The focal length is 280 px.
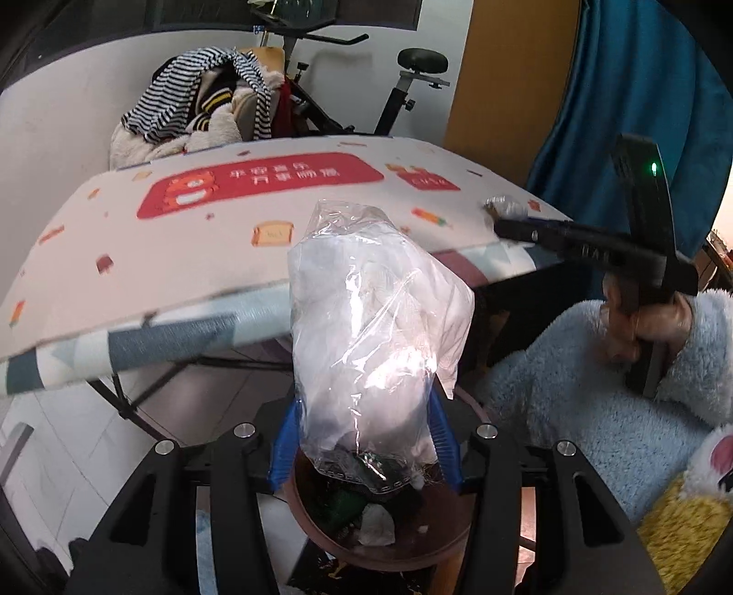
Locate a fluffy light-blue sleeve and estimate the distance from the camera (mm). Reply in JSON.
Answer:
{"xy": [596, 389], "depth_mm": 217}

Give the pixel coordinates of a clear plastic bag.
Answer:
[376, 330]

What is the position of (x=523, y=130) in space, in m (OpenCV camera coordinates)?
(0.461, -0.504, 0.602)

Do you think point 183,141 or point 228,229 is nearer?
point 228,229

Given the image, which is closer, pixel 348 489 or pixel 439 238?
pixel 439 238

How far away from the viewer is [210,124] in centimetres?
58.9

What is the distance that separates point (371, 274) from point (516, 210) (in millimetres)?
161

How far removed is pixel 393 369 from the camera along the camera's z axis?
0.112 meters

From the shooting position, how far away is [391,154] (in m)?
0.532

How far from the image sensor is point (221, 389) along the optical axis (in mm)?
640

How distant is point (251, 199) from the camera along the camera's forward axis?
0.317 metres

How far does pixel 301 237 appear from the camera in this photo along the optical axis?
0.267 metres

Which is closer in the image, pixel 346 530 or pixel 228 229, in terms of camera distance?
pixel 228 229

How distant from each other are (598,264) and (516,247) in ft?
0.647

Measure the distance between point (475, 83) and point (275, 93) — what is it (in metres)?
0.653

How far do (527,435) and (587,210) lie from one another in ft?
1.616

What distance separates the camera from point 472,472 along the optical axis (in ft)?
0.204

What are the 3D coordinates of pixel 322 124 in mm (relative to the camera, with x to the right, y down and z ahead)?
(-188, -808, 1072)

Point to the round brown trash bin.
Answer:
[440, 545]

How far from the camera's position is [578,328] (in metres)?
0.273
